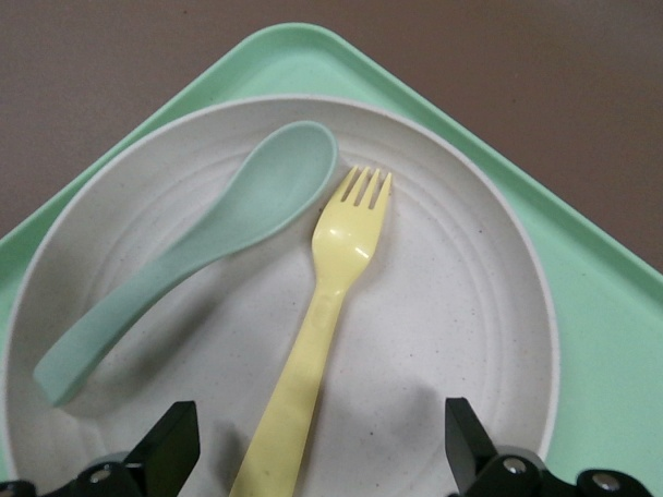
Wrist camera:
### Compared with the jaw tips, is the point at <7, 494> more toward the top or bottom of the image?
bottom

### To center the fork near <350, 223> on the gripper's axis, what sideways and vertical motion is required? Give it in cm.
1.0 cm to the right, 7.4 cm up

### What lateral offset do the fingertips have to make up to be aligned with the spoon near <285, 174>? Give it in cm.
1.7 cm to the left

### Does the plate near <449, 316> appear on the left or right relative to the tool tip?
right

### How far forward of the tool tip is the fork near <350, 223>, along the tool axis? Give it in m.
0.012 m

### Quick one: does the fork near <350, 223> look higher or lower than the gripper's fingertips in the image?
higher

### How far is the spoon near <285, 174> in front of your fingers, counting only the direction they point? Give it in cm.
2.3 cm

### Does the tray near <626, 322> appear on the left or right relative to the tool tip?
right

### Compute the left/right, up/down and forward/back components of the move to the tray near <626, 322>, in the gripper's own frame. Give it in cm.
12.4 cm to the right, 3.4 cm up, 1.2 cm forward

